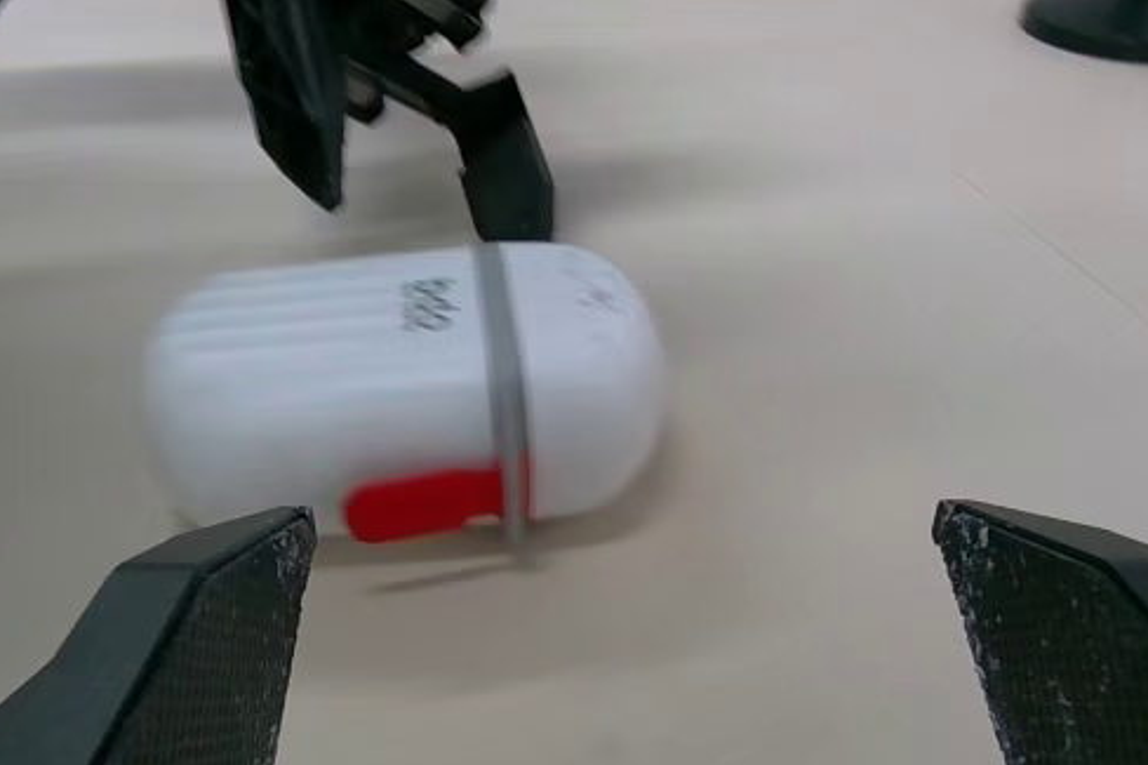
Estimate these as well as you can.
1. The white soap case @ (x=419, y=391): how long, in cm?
around 10.3 cm
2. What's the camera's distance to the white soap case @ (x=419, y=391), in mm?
Looks like 177 mm.
